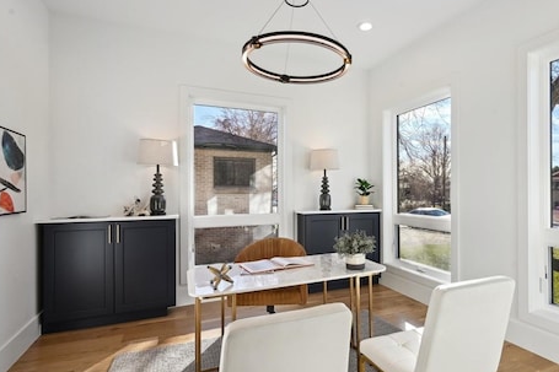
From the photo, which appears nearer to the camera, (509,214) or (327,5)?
(509,214)

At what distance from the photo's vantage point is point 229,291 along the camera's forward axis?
6.13ft

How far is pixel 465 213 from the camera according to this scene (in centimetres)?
303

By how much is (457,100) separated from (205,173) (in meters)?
2.84

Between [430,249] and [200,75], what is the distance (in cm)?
329

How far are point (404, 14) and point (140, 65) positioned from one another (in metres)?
2.78

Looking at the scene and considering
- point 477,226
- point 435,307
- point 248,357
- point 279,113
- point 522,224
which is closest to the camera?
point 248,357

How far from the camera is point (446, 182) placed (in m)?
3.39

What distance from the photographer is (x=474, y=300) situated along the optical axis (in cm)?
135

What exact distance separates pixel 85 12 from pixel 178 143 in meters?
1.46

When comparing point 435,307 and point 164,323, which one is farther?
point 164,323

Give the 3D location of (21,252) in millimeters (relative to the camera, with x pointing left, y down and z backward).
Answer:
(1977, 523, -2909)

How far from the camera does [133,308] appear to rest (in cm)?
335

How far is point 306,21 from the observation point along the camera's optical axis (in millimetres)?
3386

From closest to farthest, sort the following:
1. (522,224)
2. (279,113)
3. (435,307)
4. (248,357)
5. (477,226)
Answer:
1. (248,357)
2. (435,307)
3. (522,224)
4. (477,226)
5. (279,113)

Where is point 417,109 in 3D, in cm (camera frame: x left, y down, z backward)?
(-168, -92, -390)

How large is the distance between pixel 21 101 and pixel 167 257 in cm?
172

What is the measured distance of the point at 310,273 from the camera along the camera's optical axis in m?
2.20

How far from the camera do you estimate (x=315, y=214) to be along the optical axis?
405 cm

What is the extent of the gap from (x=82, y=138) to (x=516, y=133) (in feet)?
13.1

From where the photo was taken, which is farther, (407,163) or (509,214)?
(407,163)

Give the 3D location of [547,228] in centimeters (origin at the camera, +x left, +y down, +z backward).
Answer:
(-210, 34, -237)

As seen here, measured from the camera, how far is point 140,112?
12.5 feet
